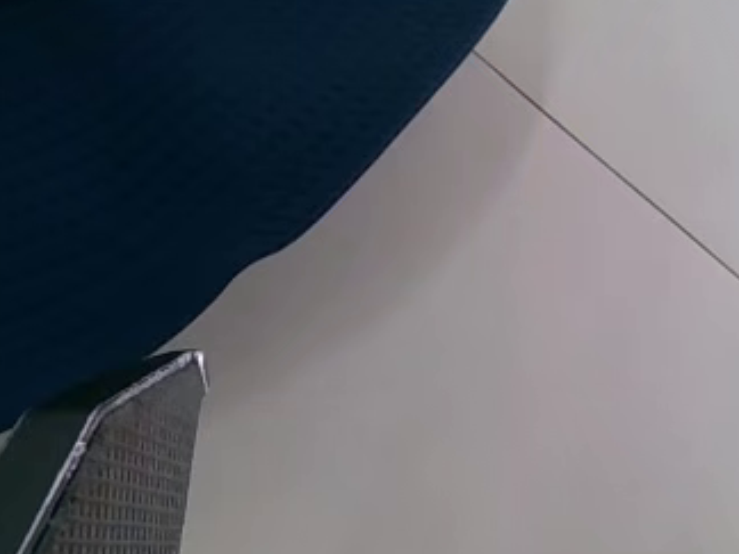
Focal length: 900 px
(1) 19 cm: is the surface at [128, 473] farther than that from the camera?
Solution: No.
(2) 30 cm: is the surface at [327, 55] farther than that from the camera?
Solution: No.
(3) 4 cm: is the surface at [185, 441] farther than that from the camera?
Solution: Yes.
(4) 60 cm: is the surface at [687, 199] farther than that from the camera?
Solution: No.
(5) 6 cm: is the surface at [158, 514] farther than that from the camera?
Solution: Yes.
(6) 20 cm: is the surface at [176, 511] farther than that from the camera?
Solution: No.
